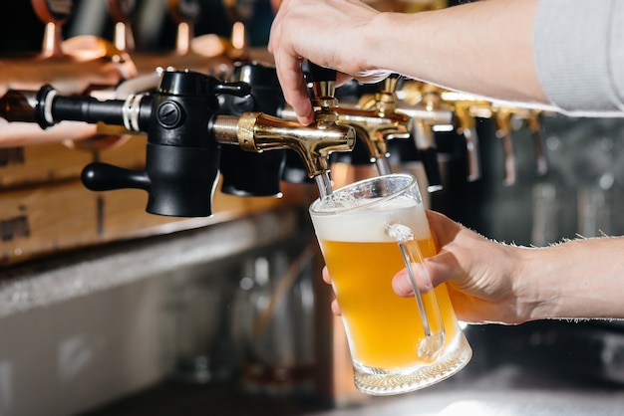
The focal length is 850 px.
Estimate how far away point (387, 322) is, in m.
0.906
